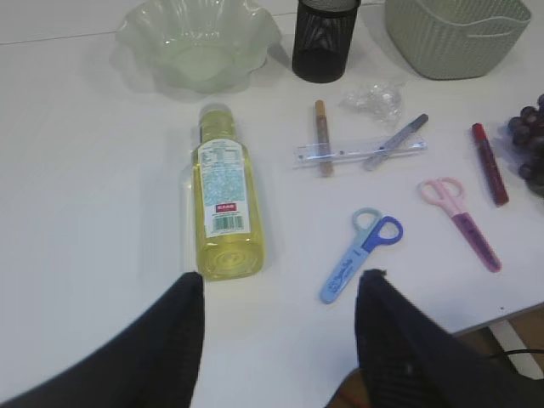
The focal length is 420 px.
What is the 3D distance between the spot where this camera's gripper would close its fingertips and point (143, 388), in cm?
5.6

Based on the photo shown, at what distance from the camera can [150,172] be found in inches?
18.62

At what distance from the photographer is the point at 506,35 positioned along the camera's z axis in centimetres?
56.0

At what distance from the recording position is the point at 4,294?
0.373 metres

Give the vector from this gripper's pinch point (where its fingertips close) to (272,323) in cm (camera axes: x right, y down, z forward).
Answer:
(-0.2, 8.5, 24.7)

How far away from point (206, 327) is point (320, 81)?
383mm

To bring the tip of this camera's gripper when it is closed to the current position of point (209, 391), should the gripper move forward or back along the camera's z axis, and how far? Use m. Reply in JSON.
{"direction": "forward", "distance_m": 0.210}

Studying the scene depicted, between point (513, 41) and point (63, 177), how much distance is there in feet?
1.965

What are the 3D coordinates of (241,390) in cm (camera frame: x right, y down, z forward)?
(-2.4, 15.8, 33.2)

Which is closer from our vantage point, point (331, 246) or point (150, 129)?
point (331, 246)

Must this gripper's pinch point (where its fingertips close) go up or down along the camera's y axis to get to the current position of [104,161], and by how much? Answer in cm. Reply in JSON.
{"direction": "up", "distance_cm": 6.5}

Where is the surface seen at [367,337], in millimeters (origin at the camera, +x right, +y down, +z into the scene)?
(24, 37, 106)

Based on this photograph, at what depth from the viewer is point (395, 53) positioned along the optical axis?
2.165ft

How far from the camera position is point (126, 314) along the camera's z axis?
1.200 ft

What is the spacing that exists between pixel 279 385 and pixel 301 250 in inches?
5.02

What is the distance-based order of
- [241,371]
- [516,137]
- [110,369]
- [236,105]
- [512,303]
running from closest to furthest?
[110,369] → [241,371] → [512,303] → [516,137] → [236,105]

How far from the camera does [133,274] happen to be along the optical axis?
39.0 cm

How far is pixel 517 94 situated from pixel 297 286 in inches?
17.68

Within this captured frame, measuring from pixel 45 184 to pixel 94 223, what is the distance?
0.083 m

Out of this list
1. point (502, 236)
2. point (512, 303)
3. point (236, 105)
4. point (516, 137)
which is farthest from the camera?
point (236, 105)

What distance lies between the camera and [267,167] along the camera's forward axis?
48.7 cm

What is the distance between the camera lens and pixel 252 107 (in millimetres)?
556

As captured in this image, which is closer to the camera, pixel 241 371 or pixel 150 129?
pixel 241 371

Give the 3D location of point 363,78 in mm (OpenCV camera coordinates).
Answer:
(132, -162, 612)

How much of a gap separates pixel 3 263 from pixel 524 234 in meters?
0.518

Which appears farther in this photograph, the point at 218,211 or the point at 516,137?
the point at 516,137

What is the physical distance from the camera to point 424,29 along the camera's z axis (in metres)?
0.574
